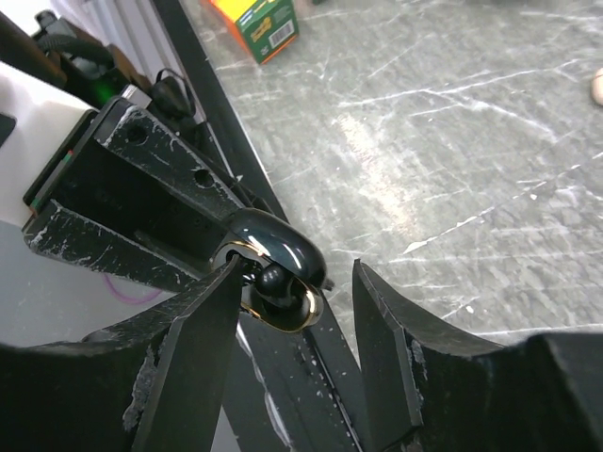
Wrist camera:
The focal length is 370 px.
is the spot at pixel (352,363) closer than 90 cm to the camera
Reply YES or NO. YES.
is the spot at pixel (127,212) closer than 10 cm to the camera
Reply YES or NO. NO.
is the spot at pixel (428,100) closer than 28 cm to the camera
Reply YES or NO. NO.
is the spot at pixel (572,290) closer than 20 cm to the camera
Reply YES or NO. NO.
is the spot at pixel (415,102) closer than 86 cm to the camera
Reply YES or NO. YES.
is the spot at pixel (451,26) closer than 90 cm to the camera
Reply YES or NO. YES.
